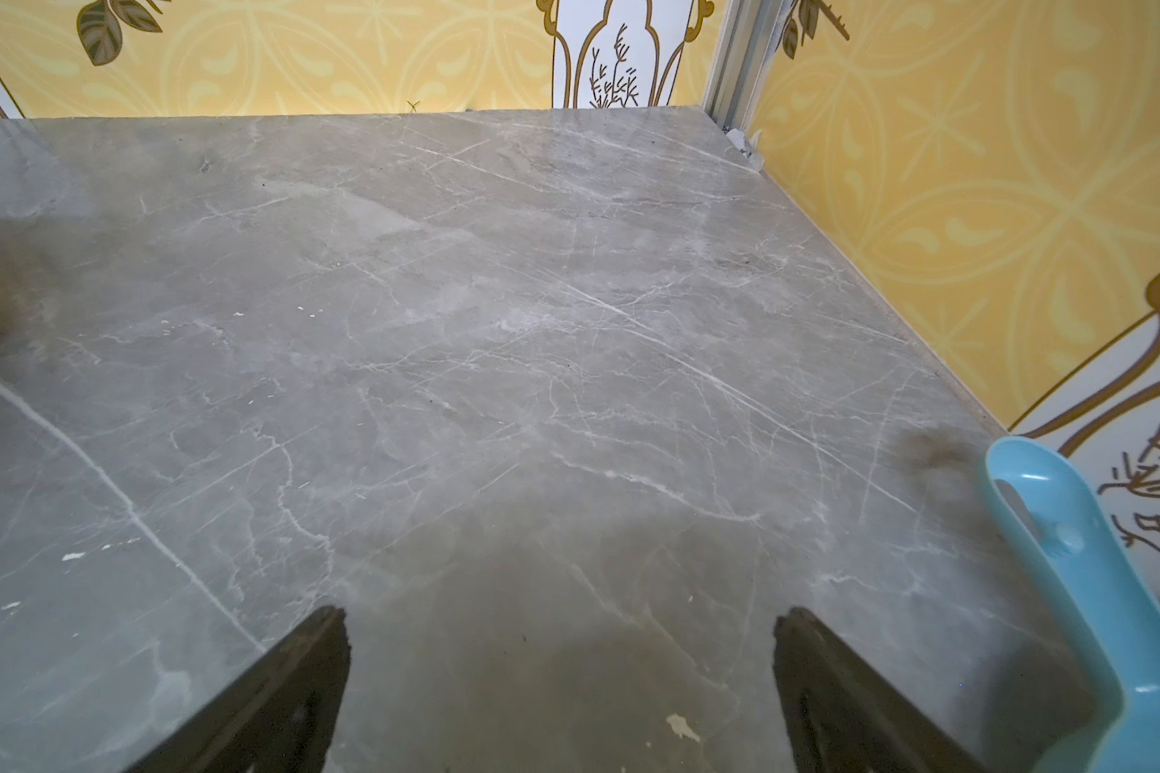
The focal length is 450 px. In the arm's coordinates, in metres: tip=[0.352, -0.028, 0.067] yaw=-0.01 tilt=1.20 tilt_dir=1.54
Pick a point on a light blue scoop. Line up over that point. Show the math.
Light blue scoop: pixel (1066, 560)
Going straight down, the gripper lands at: (536, 691)
Offset right in the image ≈ 0.177 m
Offset up in the image ≈ 0.035 m
Image right, in the arm's axes = (cos(yaw), sin(yaw)) = (cos(-0.01), sin(-0.01)) = (1.000, -0.010)
Image up, in the arm's axes = (-sin(yaw), cos(yaw)) = (0.010, 1.000)
Move = offset right * image right + offset up * image up = 0.177 * (1.000, -0.010) + 0.035 * (0.010, 1.000) = (0.177, 0.033) m
New position = tip + move = (0.352, -0.028) + (0.177, 0.033) = (0.529, 0.005) m
Distance to move = sqrt(0.177^2 + 0.033^2) = 0.180 m
Lined up already (within 0.02 m)? 0.180 >= 0.02, so no
